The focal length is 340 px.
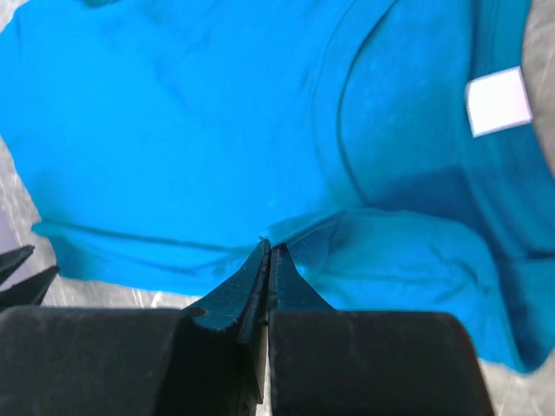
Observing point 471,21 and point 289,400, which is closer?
point 289,400

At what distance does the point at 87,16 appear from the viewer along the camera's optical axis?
298 mm

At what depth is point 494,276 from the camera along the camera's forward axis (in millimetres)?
188

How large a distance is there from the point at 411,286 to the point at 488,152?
0.319 feet

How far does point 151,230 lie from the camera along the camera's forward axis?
36.9 cm

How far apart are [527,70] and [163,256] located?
1.136 ft

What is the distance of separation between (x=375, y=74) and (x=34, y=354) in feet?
0.648

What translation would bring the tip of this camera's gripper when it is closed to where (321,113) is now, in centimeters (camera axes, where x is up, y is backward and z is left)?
(7.8, -6.7, -2.9)

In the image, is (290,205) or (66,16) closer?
(290,205)

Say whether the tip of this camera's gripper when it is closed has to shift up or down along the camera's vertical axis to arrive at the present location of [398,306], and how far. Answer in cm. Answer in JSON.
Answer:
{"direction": "down", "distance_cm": 5.0}

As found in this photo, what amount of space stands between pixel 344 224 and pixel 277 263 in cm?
11.4

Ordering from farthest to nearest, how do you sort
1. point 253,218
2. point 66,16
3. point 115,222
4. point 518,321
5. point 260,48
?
point 115,222, point 66,16, point 253,218, point 260,48, point 518,321

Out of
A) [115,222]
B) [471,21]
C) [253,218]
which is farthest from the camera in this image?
[115,222]

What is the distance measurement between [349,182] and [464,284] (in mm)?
93

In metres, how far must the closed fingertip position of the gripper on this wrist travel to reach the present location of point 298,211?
0.105

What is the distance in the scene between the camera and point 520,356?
19.5cm

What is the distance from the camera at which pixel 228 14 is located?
0.744 feet

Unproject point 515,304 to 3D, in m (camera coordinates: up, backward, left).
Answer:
(-0.055, -0.189, -0.129)

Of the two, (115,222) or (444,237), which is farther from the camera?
(115,222)

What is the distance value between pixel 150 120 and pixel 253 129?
4.59 inches

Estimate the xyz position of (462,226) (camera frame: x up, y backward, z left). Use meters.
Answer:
(-0.012, -0.192, -0.101)

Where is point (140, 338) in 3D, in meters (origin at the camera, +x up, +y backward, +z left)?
(-0.013, -0.032, 0.014)

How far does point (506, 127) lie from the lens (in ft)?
0.531

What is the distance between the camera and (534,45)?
151 mm

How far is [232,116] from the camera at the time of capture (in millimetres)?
256

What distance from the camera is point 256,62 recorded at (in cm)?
22.9

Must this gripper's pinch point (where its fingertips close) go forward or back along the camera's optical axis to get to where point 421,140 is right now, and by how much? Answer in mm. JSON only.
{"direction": "forward", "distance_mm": 40}
